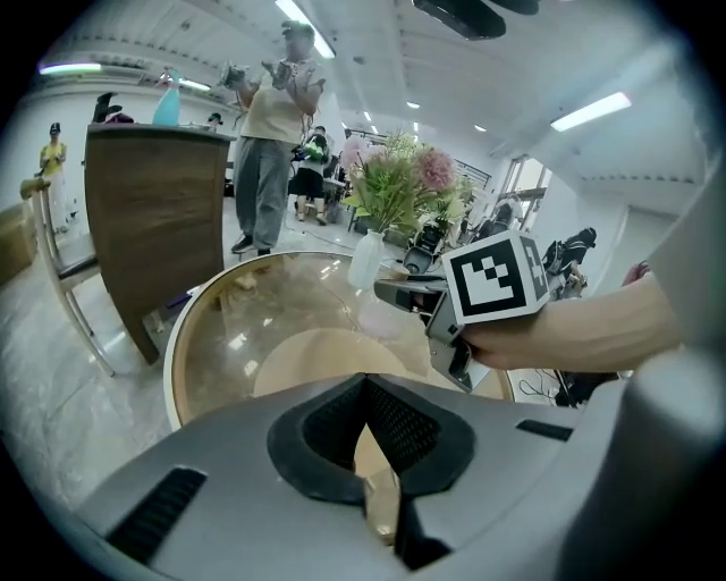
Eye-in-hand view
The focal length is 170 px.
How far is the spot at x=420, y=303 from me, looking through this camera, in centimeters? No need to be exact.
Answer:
19 centimetres
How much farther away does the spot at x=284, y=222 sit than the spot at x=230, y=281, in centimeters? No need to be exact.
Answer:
199 centimetres
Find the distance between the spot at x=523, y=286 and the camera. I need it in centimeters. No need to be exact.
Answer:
10 centimetres
